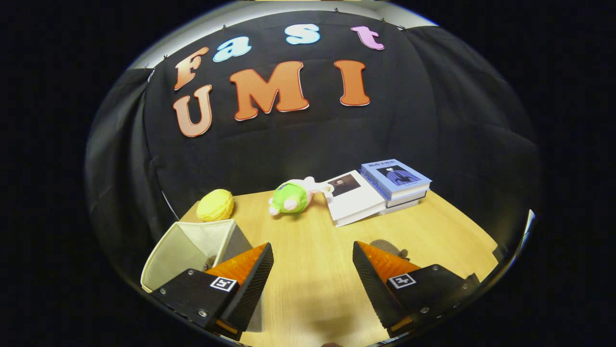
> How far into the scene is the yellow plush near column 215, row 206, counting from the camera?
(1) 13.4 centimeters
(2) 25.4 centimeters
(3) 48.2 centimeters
(3) 48.2 centimeters
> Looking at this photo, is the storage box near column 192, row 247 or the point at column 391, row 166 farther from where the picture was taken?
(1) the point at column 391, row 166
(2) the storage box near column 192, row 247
(1) the point at column 391, row 166
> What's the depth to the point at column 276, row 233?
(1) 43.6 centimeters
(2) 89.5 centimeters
(1) 43.6 centimeters
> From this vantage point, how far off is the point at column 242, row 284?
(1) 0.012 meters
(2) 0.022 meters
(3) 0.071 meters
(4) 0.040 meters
(3) 0.071 meters
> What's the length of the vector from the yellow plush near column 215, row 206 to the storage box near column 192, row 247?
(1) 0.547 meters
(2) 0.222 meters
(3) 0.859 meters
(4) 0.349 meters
(2) 0.222 meters
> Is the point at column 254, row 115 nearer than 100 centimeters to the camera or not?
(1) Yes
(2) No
(1) Yes
